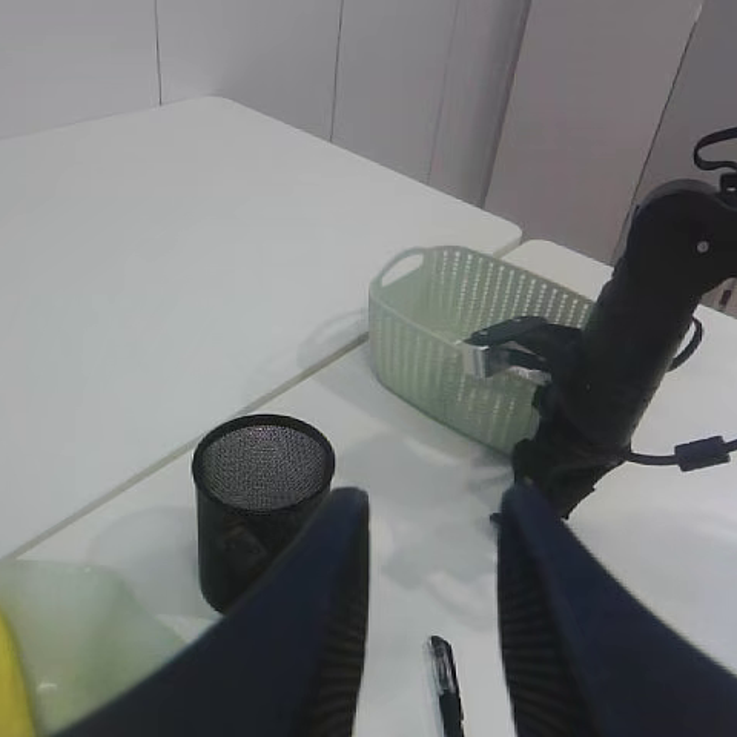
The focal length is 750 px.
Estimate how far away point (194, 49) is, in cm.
119.2
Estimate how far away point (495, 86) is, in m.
2.033
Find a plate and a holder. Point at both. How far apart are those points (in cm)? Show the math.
Plate: at (99, 662), depth ~ 42.1 cm
Holder: at (261, 498), depth ~ 45.8 cm
Offset in the image plane ~ 11.6 cm
Depth offset = 45.8 - 42.1 = 3.7 cm
Distance = sqrt(offset in the image plane**2 + depth offset**2) = sqrt(11.6**2 + 3.7**2) = 12.2 cm
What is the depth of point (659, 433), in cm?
69.9
